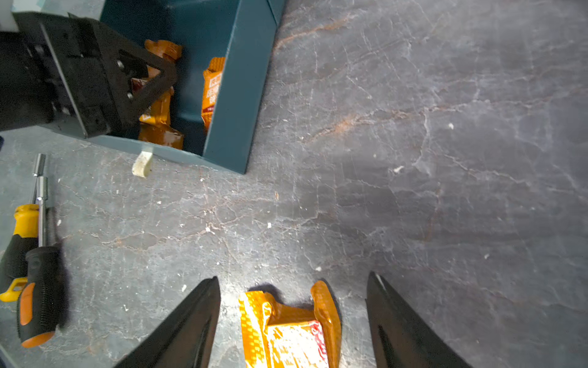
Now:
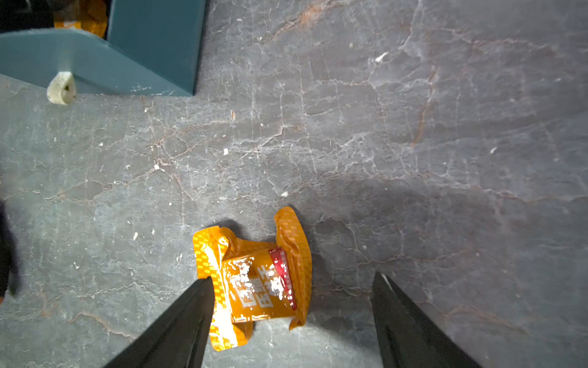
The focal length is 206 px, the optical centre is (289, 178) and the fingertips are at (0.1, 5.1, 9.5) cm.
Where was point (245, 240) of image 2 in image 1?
[283, 304]
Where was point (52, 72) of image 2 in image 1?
[137, 151]
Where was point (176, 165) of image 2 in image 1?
[225, 230]
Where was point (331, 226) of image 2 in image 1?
[357, 301]
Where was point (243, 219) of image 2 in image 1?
[282, 285]
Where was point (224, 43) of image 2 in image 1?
[272, 136]
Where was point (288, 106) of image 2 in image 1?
[323, 195]
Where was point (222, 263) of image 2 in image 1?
[266, 326]
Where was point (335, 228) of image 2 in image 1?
[360, 304]
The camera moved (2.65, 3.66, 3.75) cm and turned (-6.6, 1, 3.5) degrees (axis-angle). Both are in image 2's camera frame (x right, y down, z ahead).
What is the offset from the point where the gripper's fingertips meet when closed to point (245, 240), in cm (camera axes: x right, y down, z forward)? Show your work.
Same point in image 1: (283, 304)
Lens distortion: small
Without the rotation = (283, 304) rotated by (6.6, -1, -3.5) degrees = (286, 274)
Disparity in x = 286 - 245 = 41 px
Pixels from centre = 286 - 289 = -3 px
Depth = (focal length × move right - pixels from centre × move ahead) / disparity = (206 × 2.65 - (-3) × 3.75) / 41 = (545.9 - (-11.25)) / 41 = 557.15 / 41 = 13.6 cm
Right of the camera ≈ -2.9 cm
Down from the camera ≈ 3.8 cm
From the fingertips = (right, down, depth) - fingertips = (-2.9, 3.8, 13.6) - (0.1, 5.1, 9.5) = (-3.0, -1.3, 4.1) cm
Between the fingers? no
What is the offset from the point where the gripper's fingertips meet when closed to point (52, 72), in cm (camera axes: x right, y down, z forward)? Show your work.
Same point in image 1: (137, 151)
Lens distortion: small
Without the rotation = (137, 151) rotated by (6.6, -1, -3.5) degrees = (126, 136)
Disparity in x = 126 - 52 = 74 px
Pixels from centre = 126 - 289 = -163 px
Depth = (focal length × move right - pixels from centre × move ahead) / disparity = (206 × 2.65 - (-163) × 3.75) / 74 = (545.9 - (-611.25)) / 74 = 1157.15 / 74 = 15.6 cm
Right of the camera ≈ -18.0 cm
Down from the camera ≈ -7.5 cm
From the fingertips = (right, down, depth) - fingertips = (-18.0, -7.5, 15.6) - (0.1, 5.1, 9.5) = (-18.1, -12.6, 6.1) cm
Between the fingers? no
